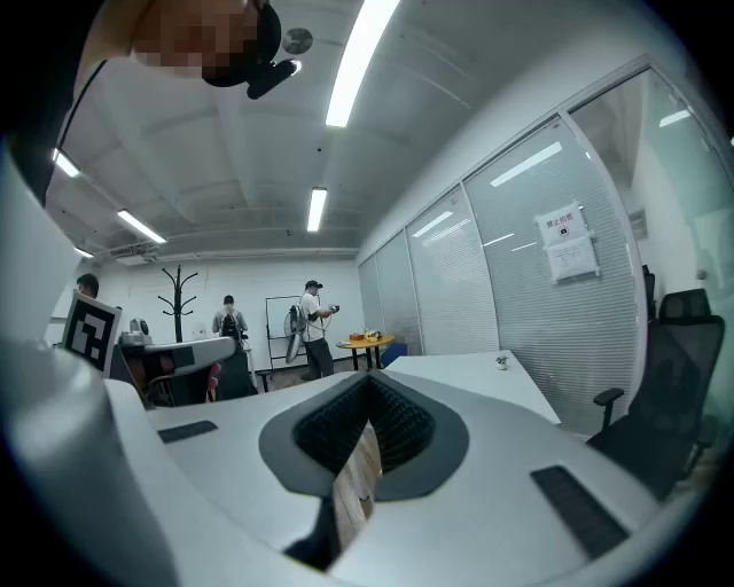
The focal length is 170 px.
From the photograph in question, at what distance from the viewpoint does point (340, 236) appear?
493.3 centimetres

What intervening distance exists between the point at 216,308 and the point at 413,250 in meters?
4.788

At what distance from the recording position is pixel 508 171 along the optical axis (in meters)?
1.085

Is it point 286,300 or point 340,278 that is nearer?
point 286,300

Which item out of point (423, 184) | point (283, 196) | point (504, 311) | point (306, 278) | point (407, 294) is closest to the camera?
point (504, 311)

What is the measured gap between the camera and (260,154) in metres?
2.236

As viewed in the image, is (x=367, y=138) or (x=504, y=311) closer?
(x=504, y=311)

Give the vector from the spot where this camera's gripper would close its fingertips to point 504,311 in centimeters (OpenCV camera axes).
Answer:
(120.2, 15.5, 119.5)

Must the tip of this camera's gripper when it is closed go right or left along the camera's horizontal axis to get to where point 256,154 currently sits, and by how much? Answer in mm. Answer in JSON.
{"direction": "left", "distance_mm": 1902}

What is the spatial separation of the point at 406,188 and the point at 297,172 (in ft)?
6.923

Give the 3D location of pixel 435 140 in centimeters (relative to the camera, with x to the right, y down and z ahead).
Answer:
(86.2, -191.3, 176.8)

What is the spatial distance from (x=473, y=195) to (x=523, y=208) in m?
0.545

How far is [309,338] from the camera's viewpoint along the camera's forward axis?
7.422 feet

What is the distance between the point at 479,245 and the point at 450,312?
821 mm

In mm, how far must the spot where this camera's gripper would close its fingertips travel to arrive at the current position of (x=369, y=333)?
2897

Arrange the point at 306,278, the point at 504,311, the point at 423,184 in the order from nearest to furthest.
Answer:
the point at 504,311, the point at 423,184, the point at 306,278

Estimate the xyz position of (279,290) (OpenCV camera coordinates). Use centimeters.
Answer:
(-232.3, 7.4, 421.5)

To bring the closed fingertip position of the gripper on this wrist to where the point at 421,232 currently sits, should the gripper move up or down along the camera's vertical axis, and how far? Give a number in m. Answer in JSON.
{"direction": "up", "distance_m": 0.824}

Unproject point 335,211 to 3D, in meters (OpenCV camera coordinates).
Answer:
(-0.848, -1.947, 4.176)

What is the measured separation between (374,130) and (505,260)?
2.552m

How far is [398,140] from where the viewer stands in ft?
7.483

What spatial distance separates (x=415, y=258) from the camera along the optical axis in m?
2.452

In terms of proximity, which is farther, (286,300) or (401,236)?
(286,300)

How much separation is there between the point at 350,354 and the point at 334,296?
1.674 metres

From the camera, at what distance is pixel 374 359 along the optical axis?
388.3 centimetres

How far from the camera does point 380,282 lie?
3.622 meters

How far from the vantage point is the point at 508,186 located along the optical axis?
3.677 ft
